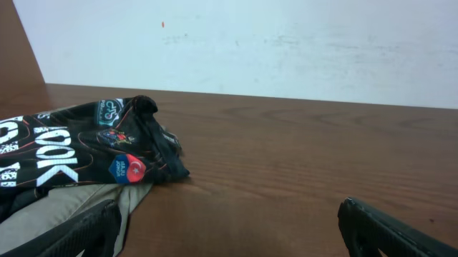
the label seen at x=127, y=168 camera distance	265 millimeters
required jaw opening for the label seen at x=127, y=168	37 millimeters
